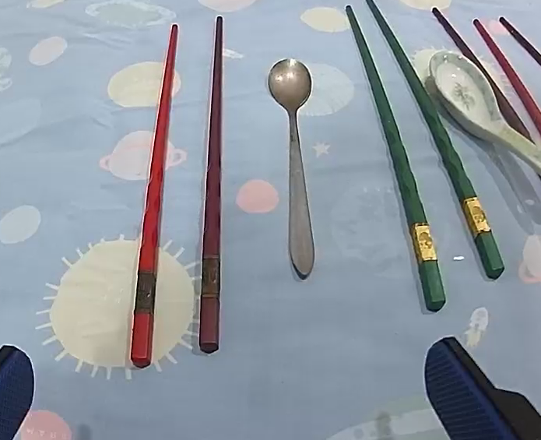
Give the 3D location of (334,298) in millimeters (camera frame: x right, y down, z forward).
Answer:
(26, 32, 191)

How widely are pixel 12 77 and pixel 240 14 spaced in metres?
0.168

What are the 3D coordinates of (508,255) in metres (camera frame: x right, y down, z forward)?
(0.109, 0.017, 0.200)

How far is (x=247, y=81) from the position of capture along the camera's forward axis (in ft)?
0.906

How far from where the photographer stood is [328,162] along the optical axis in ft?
0.777

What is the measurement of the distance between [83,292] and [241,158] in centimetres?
10.1

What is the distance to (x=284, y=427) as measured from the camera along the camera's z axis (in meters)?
0.159

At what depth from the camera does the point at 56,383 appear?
166 mm

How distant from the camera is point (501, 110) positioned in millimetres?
258

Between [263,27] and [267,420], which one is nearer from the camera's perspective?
[267,420]

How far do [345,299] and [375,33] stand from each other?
0.669ft

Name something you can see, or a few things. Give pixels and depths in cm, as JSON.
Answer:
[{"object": "red chopstick", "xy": [157, 198], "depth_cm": 22.3}, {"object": "long steel spoon", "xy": [293, 167], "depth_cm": 23.5}, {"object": "dark maroon chopstick", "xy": [212, 186], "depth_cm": 22.6}]

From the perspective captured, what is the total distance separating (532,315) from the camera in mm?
182

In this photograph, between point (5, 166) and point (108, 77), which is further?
point (108, 77)

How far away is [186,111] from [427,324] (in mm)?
170

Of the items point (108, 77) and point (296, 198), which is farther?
point (108, 77)

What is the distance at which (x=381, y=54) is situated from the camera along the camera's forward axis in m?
0.292

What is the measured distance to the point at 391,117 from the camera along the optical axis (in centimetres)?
25.1
